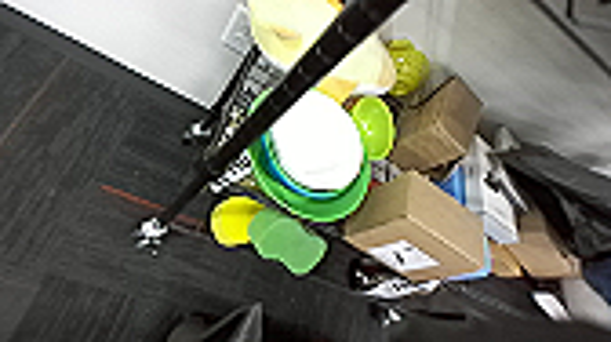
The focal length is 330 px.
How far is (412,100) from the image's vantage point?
2.309 ft

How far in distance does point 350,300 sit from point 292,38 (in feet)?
3.308

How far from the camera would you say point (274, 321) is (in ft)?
3.443

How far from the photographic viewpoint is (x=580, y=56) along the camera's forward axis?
1.958 ft

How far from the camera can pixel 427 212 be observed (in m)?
0.464

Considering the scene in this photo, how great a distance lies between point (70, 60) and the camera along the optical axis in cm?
93.9

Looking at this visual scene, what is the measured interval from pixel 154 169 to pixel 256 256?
0.422 m

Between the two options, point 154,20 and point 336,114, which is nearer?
point 336,114

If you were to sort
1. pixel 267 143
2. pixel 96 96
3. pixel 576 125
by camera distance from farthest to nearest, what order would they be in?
pixel 96 96 > pixel 576 125 > pixel 267 143

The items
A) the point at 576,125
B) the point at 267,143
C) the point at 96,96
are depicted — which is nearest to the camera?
the point at 267,143

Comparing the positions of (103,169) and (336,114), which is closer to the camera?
(336,114)

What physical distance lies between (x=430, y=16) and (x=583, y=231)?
47.1 centimetres

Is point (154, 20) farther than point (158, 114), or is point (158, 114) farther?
point (158, 114)

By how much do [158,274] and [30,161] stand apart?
0.436m

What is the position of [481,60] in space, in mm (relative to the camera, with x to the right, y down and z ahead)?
(363, -241, 653)

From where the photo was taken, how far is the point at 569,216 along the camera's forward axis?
607 mm

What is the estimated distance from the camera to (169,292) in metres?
0.917

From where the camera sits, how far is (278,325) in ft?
3.457

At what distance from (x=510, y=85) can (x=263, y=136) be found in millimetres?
575

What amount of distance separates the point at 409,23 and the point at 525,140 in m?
0.448

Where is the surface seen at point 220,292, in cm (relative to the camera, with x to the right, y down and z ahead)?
(-24.7, 34.3, 98.9)

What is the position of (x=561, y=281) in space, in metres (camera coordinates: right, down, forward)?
(0.540, 0.212, 0.672)

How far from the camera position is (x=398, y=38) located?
0.652 m
